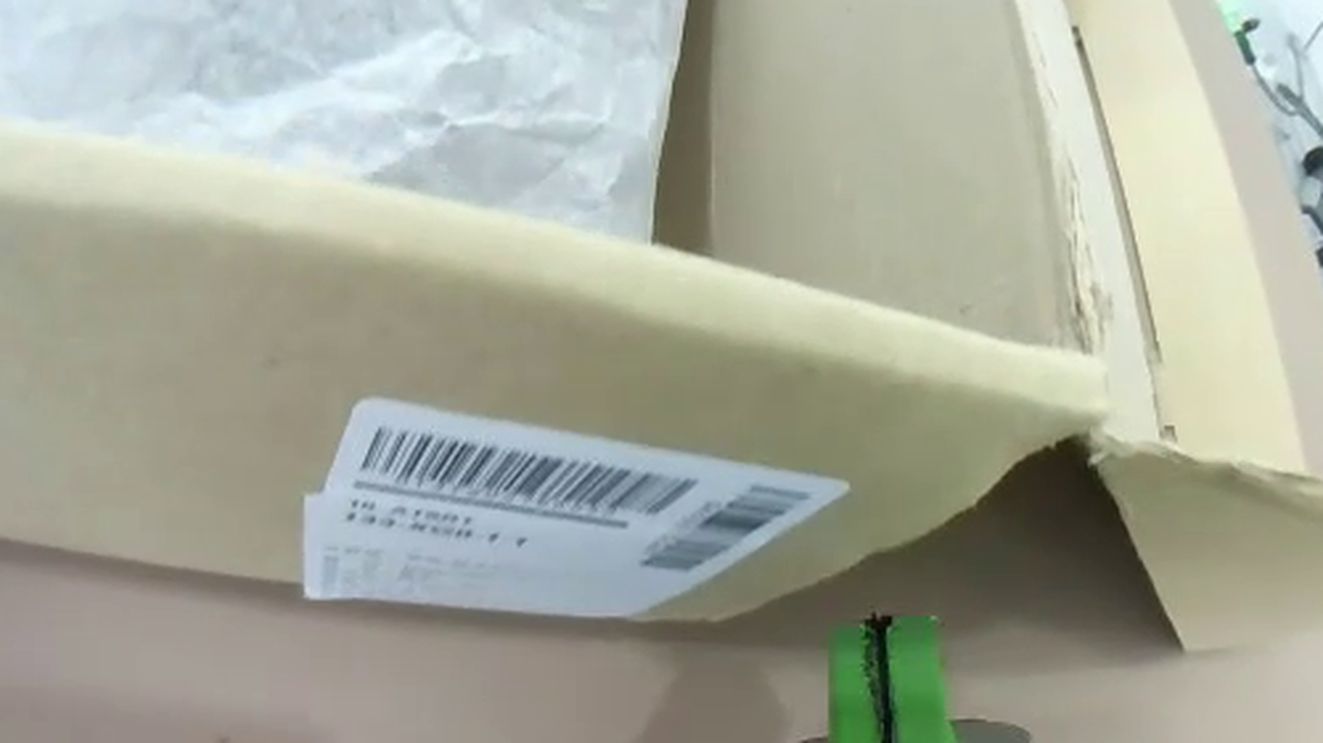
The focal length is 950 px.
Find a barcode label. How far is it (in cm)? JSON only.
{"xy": [564, 498], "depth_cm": 9.3}
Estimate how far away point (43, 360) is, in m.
0.065
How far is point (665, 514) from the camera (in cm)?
9.8
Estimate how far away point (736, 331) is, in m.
0.069
